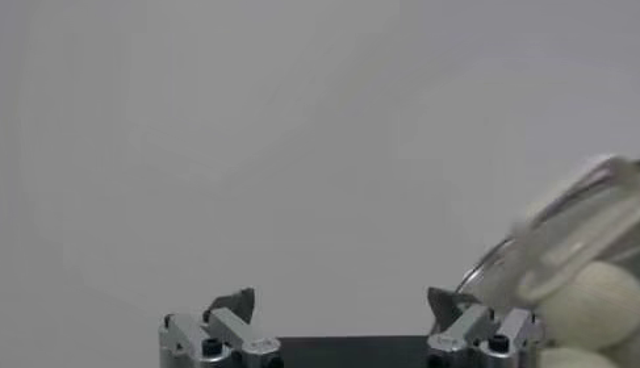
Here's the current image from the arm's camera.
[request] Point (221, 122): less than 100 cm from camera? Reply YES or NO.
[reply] YES
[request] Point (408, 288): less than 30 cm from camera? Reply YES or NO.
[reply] NO
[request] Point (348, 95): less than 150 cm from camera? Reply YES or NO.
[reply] YES
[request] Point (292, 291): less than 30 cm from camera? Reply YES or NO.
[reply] NO
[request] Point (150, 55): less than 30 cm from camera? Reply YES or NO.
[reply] NO
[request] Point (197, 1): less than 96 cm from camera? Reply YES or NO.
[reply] YES
